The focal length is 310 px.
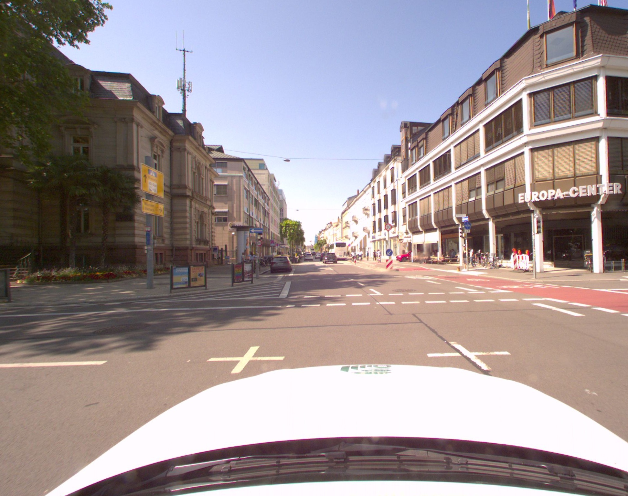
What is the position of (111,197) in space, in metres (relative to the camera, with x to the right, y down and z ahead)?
(-12.85, -3.25, 22.76)

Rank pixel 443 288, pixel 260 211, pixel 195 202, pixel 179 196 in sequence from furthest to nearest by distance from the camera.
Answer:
pixel 260 211 > pixel 195 202 > pixel 179 196 > pixel 443 288

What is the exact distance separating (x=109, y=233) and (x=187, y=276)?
13050 millimetres

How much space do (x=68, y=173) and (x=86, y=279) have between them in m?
6.15

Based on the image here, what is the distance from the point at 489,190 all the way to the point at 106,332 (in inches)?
890

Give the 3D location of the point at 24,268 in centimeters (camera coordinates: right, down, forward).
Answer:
(-1551, 111, 1989)

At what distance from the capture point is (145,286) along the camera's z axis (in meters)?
16.3

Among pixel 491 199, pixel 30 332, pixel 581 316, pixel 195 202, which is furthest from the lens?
pixel 195 202

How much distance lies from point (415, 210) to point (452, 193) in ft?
32.8

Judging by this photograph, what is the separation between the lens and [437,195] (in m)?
30.0

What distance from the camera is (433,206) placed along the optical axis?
30709 mm

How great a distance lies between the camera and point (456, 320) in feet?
19.9

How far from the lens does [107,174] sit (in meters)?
22.1

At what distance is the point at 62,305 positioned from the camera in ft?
38.8

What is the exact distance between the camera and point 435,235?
3159cm

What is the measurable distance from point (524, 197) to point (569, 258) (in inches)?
236

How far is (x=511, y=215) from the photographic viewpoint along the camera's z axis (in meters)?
19.4

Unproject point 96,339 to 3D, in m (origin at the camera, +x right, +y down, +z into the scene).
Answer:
(-3.77, 1.59, 6.25)

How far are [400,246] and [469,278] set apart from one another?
2772 centimetres

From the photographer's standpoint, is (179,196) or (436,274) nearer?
(436,274)

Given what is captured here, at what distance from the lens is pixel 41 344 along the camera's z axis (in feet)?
19.9

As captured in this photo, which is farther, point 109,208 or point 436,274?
point 109,208

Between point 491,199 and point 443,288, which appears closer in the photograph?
point 443,288
